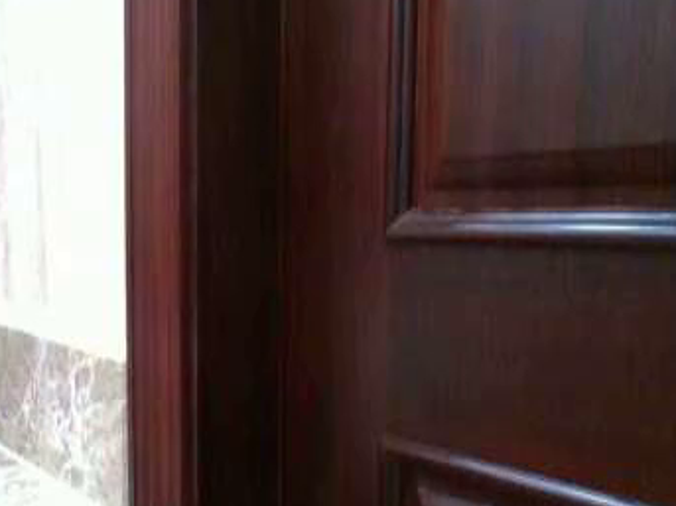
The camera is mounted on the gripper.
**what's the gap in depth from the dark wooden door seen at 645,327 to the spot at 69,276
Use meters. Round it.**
around 0.28 m

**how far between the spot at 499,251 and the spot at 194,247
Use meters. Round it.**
around 0.23 m

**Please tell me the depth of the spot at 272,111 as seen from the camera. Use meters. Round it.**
around 0.57 m

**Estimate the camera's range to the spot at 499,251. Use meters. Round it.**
around 0.47 m

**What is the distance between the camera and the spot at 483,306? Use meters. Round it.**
around 0.47 m

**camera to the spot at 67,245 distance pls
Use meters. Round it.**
around 0.70 m

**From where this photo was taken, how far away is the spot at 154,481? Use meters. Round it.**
around 0.51 m

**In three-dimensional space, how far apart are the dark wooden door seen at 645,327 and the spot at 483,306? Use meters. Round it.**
around 0.11 m

